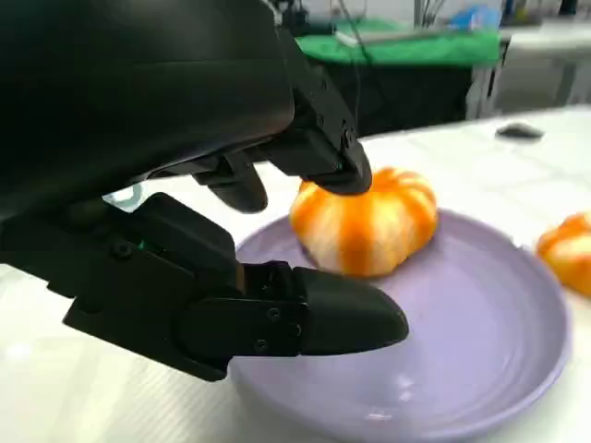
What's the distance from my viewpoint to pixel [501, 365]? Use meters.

0.185 meters.

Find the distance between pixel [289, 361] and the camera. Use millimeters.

198 millimeters.

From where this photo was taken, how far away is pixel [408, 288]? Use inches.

9.7 inches.

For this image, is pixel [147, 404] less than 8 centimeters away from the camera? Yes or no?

No.

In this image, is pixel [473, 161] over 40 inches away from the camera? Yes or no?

No.

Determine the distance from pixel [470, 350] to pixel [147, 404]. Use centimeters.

17.5 centimeters.

